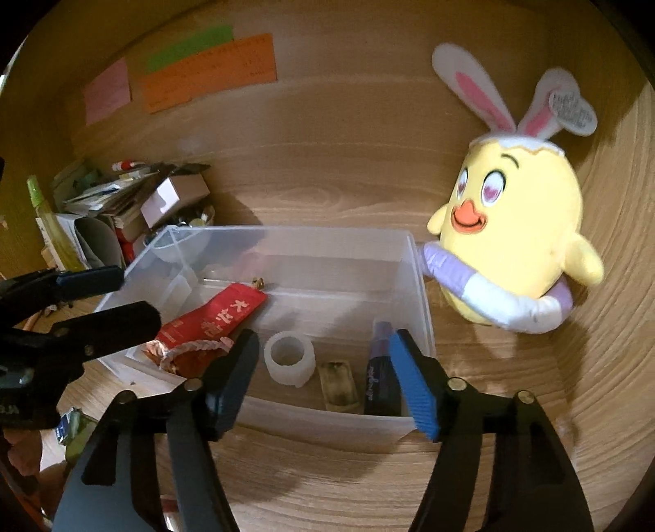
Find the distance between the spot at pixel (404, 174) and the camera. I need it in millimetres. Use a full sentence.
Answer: Looking through the camera, the spot at pixel (404, 174) is about 268 millimetres away.
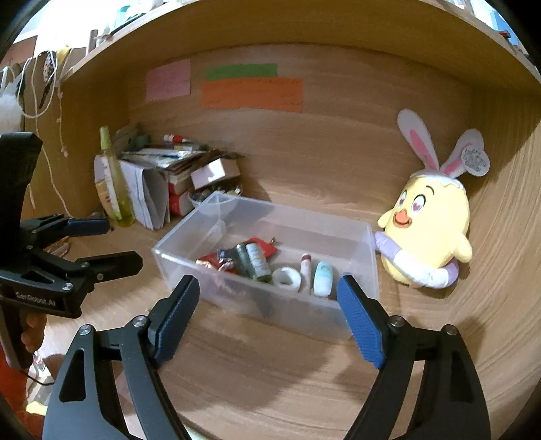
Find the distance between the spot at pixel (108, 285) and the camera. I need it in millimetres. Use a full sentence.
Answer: Looking through the camera, the spot at pixel (108, 285) is about 256 millimetres away.
